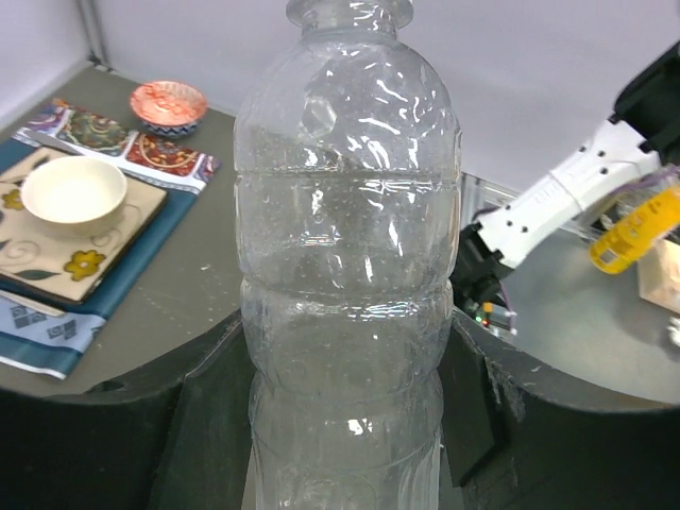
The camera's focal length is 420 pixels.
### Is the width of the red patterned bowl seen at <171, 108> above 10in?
no

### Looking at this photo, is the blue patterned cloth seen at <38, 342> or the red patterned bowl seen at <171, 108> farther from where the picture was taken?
red patterned bowl

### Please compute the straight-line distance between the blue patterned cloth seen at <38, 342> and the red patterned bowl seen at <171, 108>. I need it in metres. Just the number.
0.431

